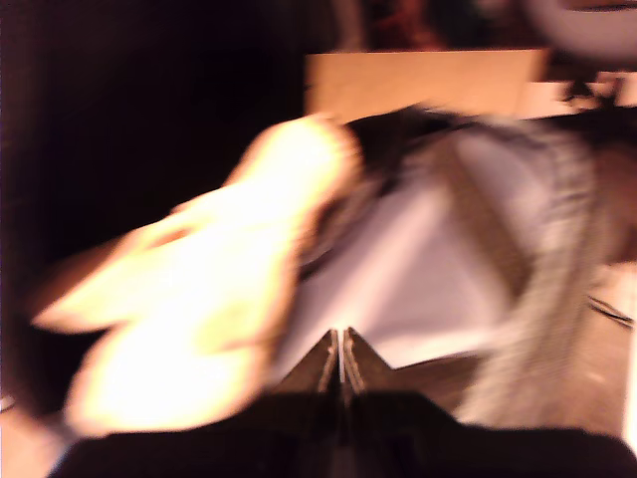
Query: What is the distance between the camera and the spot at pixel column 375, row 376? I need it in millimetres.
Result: 99 mm
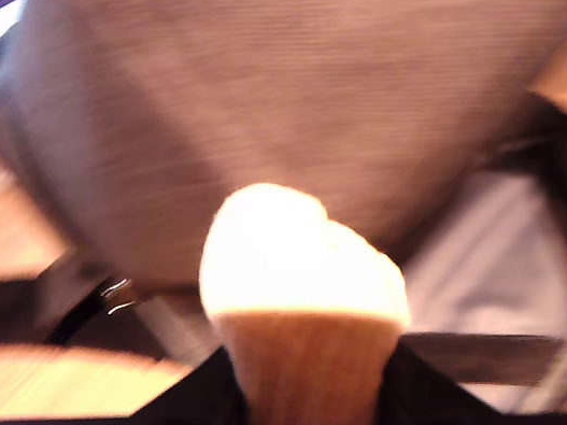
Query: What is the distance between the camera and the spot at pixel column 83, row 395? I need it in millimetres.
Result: 387 mm
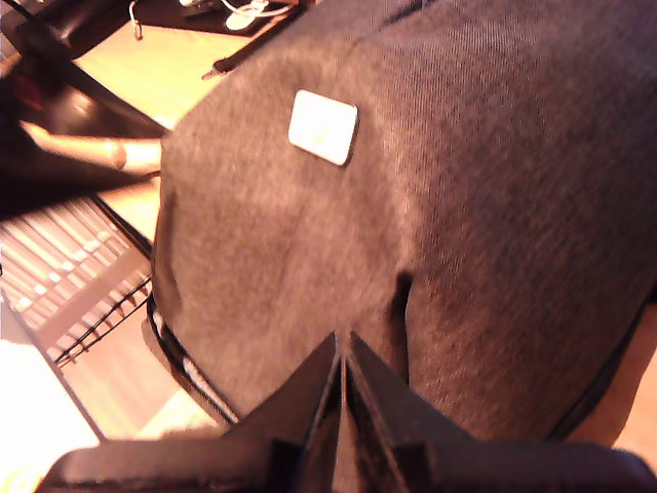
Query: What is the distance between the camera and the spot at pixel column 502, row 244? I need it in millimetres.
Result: 191 mm
